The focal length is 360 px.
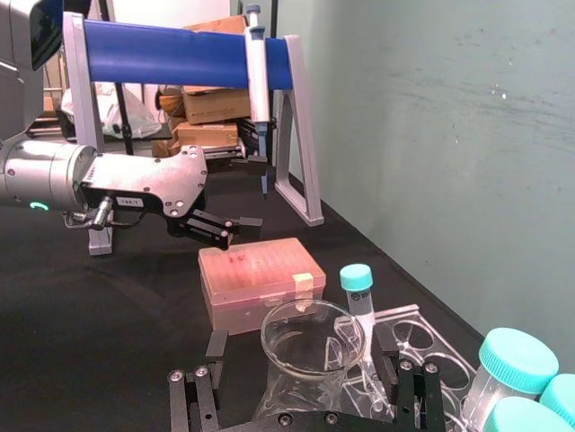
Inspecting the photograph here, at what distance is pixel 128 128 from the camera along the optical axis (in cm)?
106.8

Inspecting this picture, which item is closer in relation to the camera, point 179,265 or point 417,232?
point 179,265

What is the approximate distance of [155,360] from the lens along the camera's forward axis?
311 millimetres

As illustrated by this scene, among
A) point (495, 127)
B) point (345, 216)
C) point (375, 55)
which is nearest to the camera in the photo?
point (495, 127)

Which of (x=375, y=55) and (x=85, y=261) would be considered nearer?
(x=85, y=261)

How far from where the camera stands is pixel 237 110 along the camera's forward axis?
180.2 centimetres

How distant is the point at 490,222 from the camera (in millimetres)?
740

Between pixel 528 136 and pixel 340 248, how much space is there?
43.9 centimetres

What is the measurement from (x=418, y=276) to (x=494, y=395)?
815 mm

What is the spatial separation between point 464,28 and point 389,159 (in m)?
0.369

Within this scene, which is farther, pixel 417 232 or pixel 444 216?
pixel 417 232

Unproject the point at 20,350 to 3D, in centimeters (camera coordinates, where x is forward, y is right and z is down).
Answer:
(31.1, -23.6, 11.8)

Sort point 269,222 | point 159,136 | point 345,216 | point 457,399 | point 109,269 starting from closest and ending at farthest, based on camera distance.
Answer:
point 457,399
point 109,269
point 269,222
point 159,136
point 345,216

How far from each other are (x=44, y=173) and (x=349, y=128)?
1.024 m

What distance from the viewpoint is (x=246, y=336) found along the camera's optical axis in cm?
34.5

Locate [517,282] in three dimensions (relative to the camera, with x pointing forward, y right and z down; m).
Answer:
(0.702, 0.464, 0.130)

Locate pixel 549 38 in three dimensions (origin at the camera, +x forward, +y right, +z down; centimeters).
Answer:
(59.7, 44.7, -30.4)

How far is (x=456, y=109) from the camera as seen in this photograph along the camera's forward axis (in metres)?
0.782

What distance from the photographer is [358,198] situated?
1.186 m

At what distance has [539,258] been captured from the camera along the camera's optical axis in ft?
2.152

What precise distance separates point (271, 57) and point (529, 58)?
0.483 meters

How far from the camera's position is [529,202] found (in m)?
0.659

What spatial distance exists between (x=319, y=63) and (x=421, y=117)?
570 millimetres
